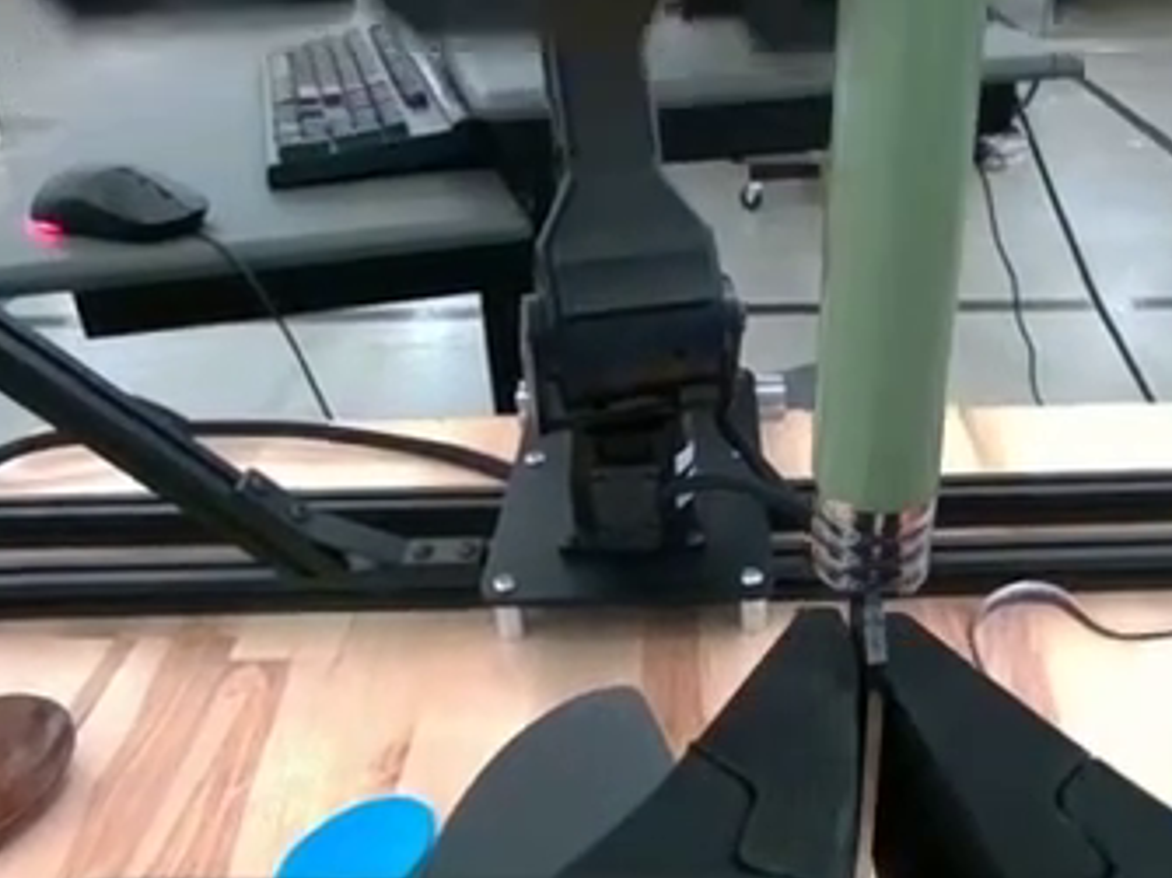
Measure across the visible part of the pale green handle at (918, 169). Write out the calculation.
True span ≈ 1.0 cm
Edges: (831, 163), (970, 174)
Span in the image = √((970 − 831)² + (174 − 163)²) = 139 px
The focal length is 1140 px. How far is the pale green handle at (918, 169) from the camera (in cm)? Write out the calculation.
Distance = focal length × true span ÷ span in the image = 1140 × 1.0 ÷ 139 = 8.2 cm
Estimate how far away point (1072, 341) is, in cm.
282.4
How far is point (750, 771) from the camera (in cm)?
7.2
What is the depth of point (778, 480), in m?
0.537
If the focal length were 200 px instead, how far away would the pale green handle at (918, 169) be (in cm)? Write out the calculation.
Distance = focal length × true span ÷ span in the image = 200 × 1.0 ÷ 139 = 1.4 cm
